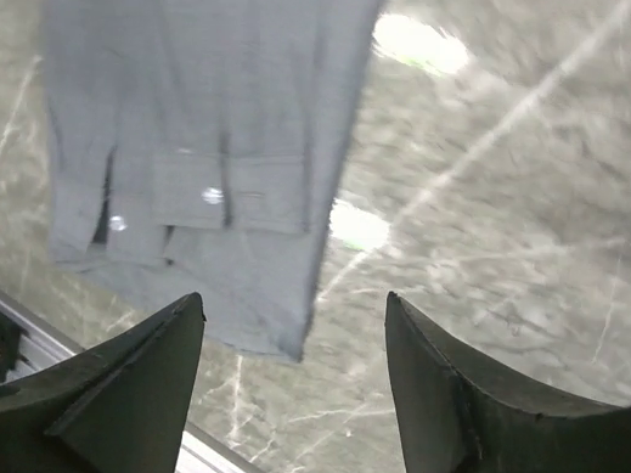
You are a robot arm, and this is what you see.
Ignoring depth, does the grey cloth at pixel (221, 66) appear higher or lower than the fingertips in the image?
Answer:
higher
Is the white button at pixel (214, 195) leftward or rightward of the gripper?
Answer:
left
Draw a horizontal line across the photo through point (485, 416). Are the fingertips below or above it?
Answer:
above
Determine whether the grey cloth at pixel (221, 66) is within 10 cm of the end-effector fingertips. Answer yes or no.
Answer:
no
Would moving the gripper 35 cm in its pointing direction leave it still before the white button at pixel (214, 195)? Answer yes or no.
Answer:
no
